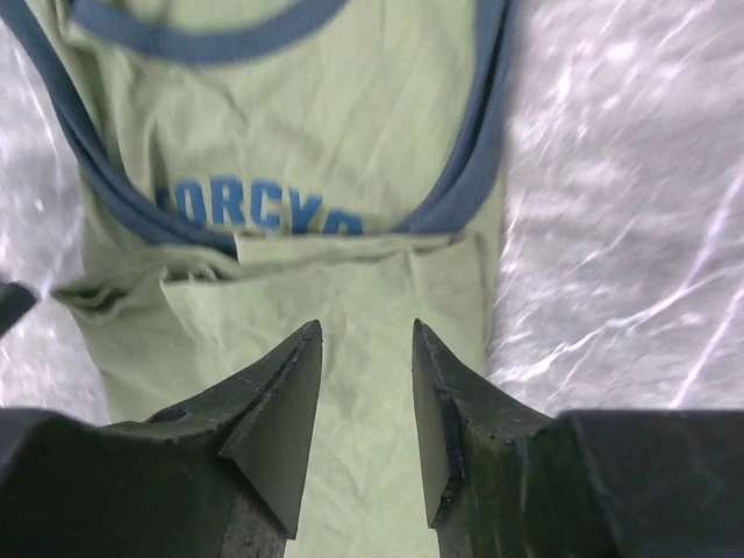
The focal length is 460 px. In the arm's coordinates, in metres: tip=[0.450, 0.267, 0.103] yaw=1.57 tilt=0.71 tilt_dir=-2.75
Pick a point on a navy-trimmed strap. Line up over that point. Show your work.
Navy-trimmed strap: at (154, 40)
Going straight down, the gripper lands at: (421, 281)
Error right in the picture ≈ -0.142 m
Error up in the picture ≈ 0.119 m
Picture right, in the arm's axes = (cos(yaw), sin(yaw)) = (cos(1.57), sin(1.57)) = (0.001, 1.000)
Picture up, in the arm's axes = (-sin(yaw), cos(yaw)) = (-1.000, 0.001)
Move = error right × picture right + error up × picture up = -0.142 × (0.001, 1.000) + 0.119 × (-1.000, 0.001) = (-0.119, -0.142) m
Goal = tip + move = (0.450, 0.267) + (-0.119, -0.142) = (0.331, 0.125) m
Length of the move = √((-0.119)² + (-0.142)²) = 0.185 m
Lined up before moving (within 0.02 m)? 0.185 ≥ 0.02, so no
